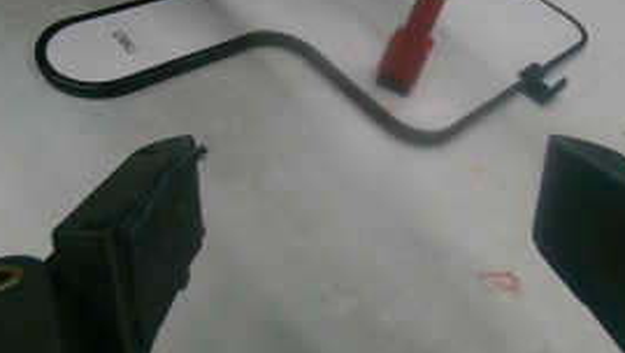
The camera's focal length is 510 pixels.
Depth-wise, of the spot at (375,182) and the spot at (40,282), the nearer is the spot at (40,282).
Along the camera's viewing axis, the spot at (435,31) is 0.239 meters out.
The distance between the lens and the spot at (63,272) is 0.067 meters.
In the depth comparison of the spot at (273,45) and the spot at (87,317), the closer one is the spot at (87,317).
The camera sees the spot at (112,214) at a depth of 0.069 meters.
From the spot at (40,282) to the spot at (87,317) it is 0.008 meters.
